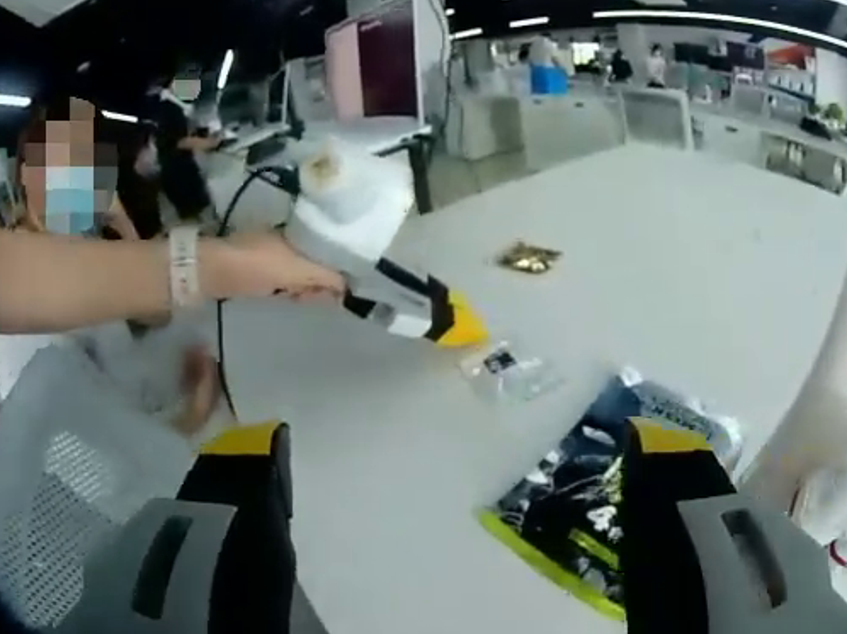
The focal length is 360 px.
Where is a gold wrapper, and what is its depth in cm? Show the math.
Position in the image: (522, 257)
Opposite edges: (503, 252), (553, 265)
Span in the image = √((553 − 503)² + (265 − 252)²) = 52 px
Real span ≈ 6.4 cm
Distance = focal length × real span / span in the image = 360 × 6.4 / 52 = 44.3 cm
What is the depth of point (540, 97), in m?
2.602
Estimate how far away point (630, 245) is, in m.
0.422
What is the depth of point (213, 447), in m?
0.077
